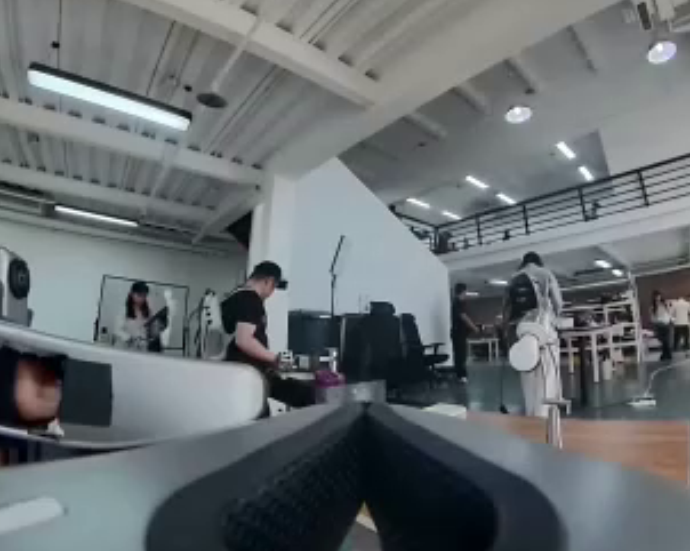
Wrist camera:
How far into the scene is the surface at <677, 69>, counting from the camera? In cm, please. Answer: about 409.7 centimetres
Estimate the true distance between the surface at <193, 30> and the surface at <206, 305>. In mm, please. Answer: about 1739 millimetres
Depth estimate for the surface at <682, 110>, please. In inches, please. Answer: about 167.3 inches
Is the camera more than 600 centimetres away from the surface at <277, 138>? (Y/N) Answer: N
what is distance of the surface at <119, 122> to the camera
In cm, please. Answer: about 276.9 centimetres
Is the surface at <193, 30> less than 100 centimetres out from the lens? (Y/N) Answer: N
